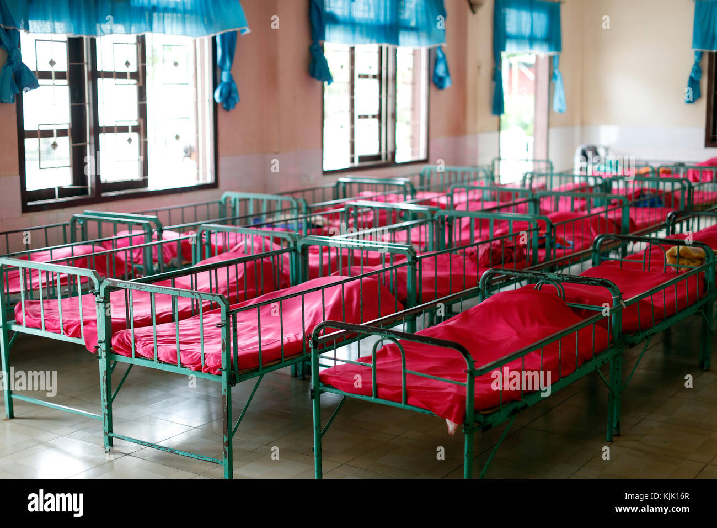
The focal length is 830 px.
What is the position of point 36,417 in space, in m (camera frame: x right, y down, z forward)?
(-1.77, 0.84, 4.54)

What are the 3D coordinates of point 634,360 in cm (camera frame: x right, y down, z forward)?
(185, 65, 555)

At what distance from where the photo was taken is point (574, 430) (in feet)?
14.3

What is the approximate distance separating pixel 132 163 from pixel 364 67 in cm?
348

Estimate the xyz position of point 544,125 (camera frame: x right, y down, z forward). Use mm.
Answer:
(2907, -2173, 12945)

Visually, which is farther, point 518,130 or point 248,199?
point 518,130

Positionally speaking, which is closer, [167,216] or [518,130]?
[167,216]

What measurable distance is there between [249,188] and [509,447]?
4.83 m

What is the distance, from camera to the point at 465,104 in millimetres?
11078

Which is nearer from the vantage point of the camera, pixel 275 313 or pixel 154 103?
pixel 275 313

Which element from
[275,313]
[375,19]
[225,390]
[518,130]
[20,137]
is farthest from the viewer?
[518,130]

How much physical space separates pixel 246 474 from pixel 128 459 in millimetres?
615

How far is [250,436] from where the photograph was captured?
4.29 metres

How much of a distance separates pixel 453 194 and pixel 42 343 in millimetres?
3907

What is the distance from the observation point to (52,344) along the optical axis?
5918mm

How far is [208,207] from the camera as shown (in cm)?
771

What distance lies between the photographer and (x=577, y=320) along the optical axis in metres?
4.25

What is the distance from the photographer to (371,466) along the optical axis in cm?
390

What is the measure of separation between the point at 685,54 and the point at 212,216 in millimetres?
8157

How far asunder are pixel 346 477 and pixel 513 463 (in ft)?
2.65

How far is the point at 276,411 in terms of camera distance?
464 centimetres

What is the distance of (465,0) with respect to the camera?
35.2ft

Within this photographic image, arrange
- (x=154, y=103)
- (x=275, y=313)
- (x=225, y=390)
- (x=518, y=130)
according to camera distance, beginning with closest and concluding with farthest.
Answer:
(x=225, y=390) < (x=275, y=313) < (x=154, y=103) < (x=518, y=130)
